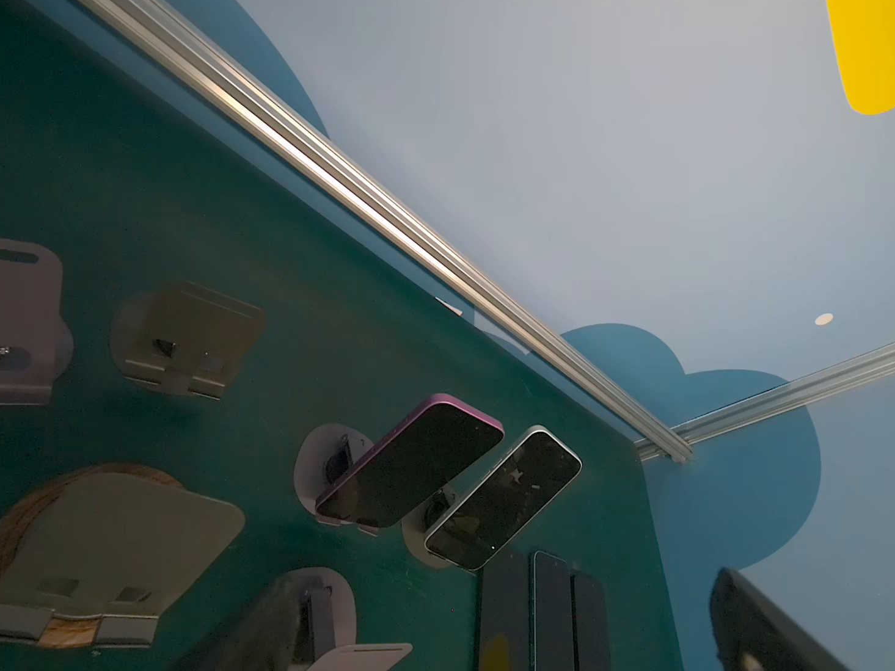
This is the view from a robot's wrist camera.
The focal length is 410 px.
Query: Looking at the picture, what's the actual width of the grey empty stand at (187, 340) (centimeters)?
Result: 10.1
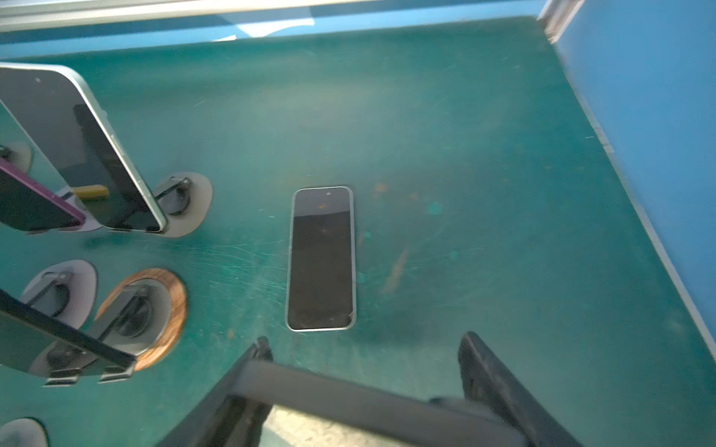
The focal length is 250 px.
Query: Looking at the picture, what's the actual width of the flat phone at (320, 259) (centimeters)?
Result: 7.4
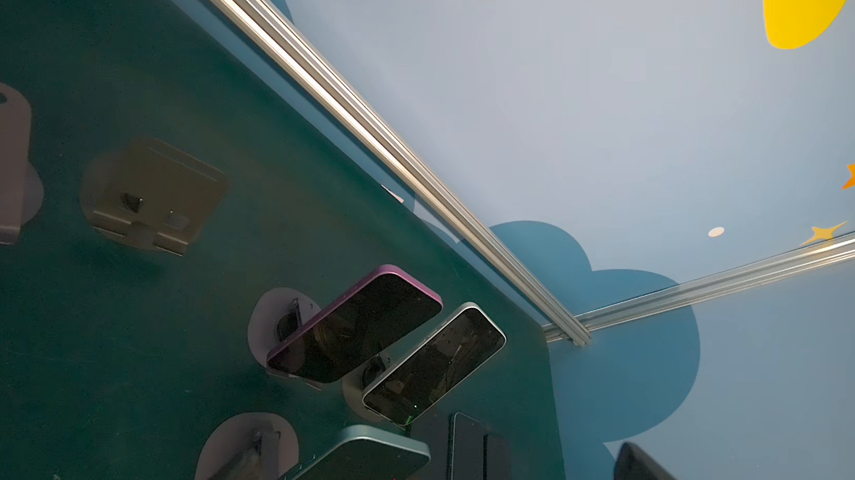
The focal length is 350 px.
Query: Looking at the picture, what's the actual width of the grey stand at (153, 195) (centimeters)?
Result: 10.3
